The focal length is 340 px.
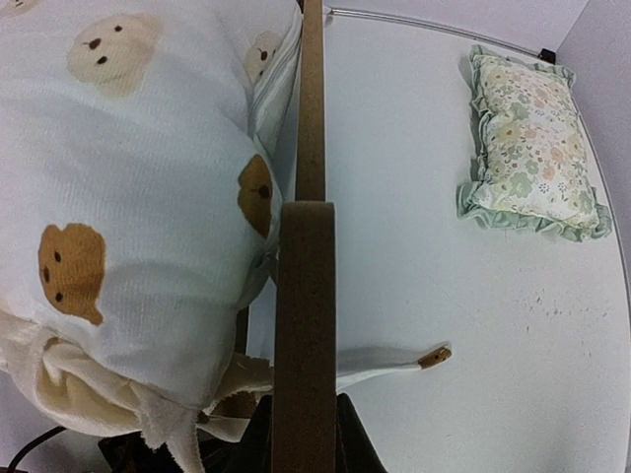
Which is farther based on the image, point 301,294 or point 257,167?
point 257,167

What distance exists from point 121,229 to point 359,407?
229 mm

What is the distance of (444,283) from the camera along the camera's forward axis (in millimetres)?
287

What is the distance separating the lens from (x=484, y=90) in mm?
342

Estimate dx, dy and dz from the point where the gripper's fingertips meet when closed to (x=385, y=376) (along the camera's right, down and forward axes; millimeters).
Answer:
(64, 63, 164)

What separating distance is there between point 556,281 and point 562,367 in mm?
90

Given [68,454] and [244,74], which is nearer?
[244,74]

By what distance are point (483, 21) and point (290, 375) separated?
618 mm

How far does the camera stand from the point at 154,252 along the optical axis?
0.337 feet

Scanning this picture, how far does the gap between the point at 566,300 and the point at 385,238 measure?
21.2cm

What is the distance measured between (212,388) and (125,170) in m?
0.084

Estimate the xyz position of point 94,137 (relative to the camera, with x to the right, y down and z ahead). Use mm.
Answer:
(-72, -33, 95)

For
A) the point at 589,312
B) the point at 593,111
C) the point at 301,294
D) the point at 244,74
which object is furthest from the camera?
the point at 593,111

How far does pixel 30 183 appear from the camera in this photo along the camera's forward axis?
0.281 feet

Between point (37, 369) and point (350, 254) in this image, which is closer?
point (37, 369)

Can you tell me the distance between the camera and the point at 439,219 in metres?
0.311

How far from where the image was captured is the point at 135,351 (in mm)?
98

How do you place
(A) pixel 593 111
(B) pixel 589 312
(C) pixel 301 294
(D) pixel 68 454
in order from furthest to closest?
(A) pixel 593 111 > (B) pixel 589 312 > (D) pixel 68 454 > (C) pixel 301 294

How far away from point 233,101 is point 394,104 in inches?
11.44

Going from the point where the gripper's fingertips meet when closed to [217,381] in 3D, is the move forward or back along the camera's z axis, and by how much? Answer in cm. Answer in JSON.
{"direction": "forward", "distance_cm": 2.5}

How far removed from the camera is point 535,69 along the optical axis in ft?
1.112

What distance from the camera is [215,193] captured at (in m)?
0.114

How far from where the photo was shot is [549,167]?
0.860 feet

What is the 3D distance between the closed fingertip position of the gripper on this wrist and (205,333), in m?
0.044

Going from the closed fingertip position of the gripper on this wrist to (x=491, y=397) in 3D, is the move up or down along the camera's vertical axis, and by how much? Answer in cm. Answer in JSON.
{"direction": "down", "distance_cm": 9.0}

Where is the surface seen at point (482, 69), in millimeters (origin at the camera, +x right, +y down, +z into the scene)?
(214, -206, 345)

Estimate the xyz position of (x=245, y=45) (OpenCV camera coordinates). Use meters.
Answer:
(-0.029, -0.090, 0.140)
